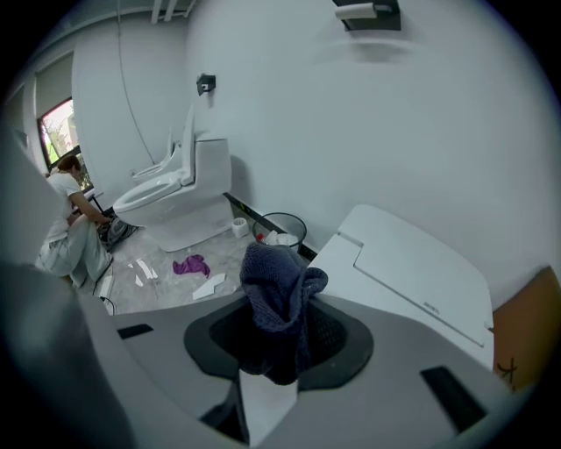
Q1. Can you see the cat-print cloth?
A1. no

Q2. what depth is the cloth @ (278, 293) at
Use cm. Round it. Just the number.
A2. 8

